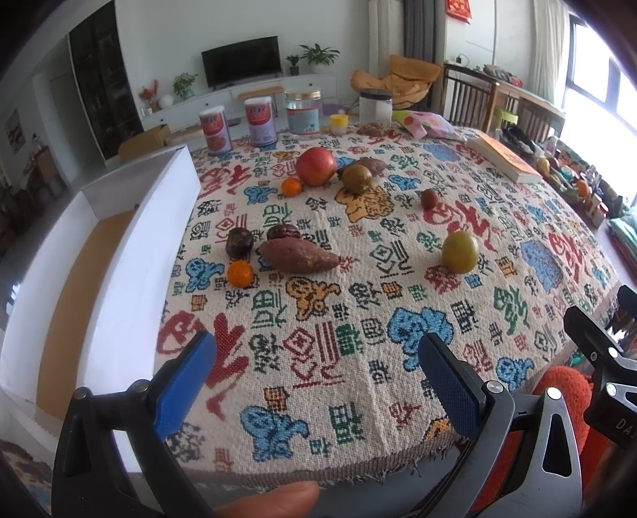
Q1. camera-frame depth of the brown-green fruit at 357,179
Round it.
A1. 36 cm

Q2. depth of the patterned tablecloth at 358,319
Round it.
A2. 25 cm

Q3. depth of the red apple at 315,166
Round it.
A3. 37 cm

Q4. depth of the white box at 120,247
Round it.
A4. 20 cm

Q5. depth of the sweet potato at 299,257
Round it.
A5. 27 cm

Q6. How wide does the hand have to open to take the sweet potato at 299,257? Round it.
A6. 4 cm

